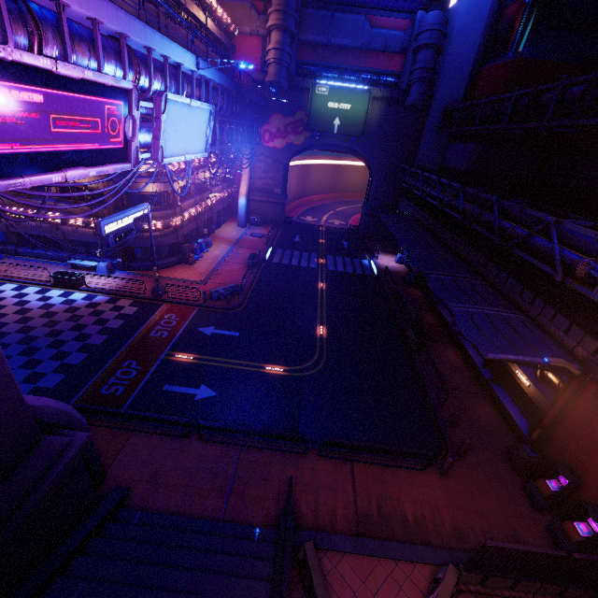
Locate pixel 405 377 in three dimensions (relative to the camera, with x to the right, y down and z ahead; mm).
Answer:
(6832, 5042, 19094)

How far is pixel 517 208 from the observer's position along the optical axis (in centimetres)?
1579

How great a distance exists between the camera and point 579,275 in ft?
38.4

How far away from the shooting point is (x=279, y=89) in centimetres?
3594

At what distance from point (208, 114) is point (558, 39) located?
106 ft

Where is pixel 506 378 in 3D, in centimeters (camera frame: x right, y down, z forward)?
(1228, 472, 1766)

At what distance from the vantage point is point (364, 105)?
3762 cm

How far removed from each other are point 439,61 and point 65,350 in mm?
48124

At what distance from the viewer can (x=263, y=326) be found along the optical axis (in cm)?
2231

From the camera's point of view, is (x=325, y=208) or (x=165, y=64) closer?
(x=165, y=64)

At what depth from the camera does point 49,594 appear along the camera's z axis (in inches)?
302

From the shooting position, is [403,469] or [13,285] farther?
[13,285]

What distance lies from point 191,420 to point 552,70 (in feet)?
138

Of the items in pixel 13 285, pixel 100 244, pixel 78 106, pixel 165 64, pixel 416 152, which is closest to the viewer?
pixel 78 106

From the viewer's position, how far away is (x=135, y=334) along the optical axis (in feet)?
65.0

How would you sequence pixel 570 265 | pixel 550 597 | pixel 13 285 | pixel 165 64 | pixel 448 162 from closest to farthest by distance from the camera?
1. pixel 550 597
2. pixel 570 265
3. pixel 165 64
4. pixel 13 285
5. pixel 448 162

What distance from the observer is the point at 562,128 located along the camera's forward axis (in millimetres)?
18594

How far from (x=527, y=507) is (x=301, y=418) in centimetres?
1026

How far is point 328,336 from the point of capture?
2208cm

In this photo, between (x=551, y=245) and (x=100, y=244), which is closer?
(x=551, y=245)

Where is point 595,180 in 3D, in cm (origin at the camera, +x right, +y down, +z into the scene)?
(2491, -993, 2511)

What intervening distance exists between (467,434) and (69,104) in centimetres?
2118

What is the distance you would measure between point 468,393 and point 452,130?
95.0 feet
